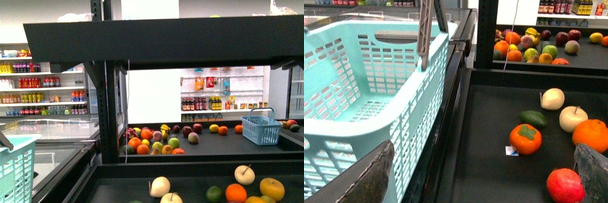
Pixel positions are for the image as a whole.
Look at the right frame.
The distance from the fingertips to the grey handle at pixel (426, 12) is 20 cm.
